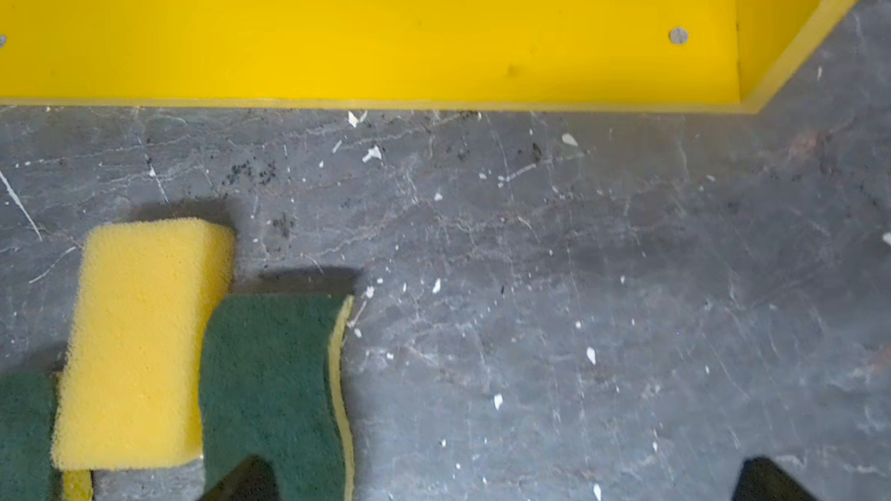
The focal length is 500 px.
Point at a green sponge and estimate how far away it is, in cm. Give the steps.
Pixel: (273, 407)
Opposite edges: (203, 431), (349, 429)
Span in the image = sqrt((349 - 203)^2 + (431 - 429)^2) = 146 px
Real span ≈ 6.9 cm
Distance = focal length * real span / span in the image = 500 * 6.9 / 146 = 23.6 cm
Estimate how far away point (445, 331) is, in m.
0.26
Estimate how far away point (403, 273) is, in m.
0.27
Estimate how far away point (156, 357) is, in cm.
24.7
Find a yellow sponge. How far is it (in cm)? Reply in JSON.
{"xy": [154, 283], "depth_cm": 25.7}
